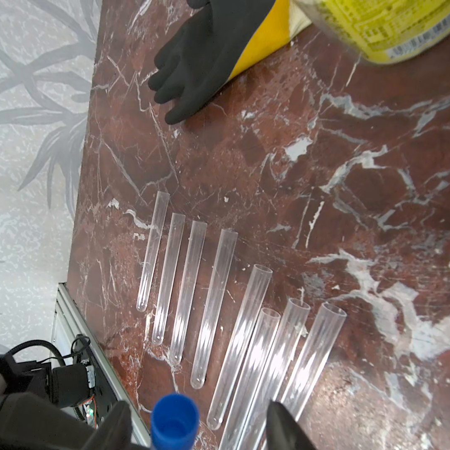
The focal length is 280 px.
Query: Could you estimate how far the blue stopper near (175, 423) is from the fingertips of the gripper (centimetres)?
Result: Distance from the claw tips to the blue stopper near (175, 423) is estimated at 0.8 cm.
